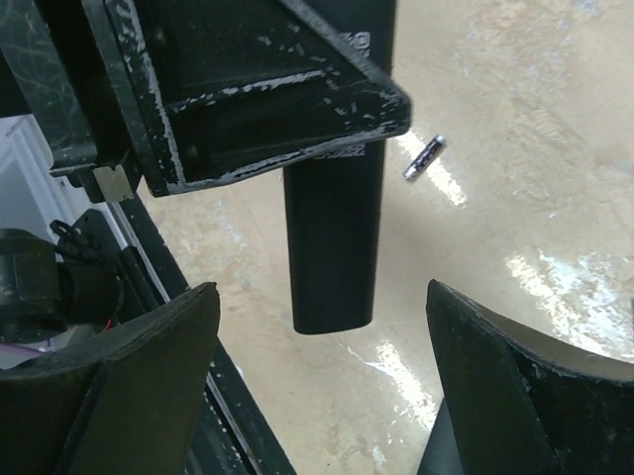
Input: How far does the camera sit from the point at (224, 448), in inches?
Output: 14.1 in
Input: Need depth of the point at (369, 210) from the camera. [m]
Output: 0.154 m
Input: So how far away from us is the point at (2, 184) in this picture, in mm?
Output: 517 mm
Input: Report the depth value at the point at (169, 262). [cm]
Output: 41.1 cm
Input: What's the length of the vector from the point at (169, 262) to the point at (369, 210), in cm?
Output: 31.6 cm
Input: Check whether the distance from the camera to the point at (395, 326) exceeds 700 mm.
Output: No
